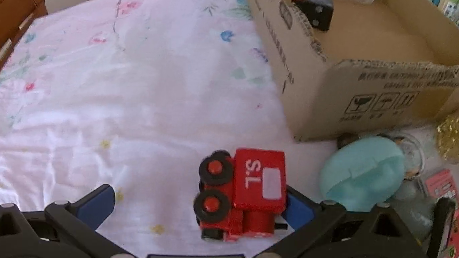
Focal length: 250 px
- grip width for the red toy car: 4.7 cm
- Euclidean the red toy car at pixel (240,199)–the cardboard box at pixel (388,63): 11.4 cm
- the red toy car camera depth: 12.2 cm
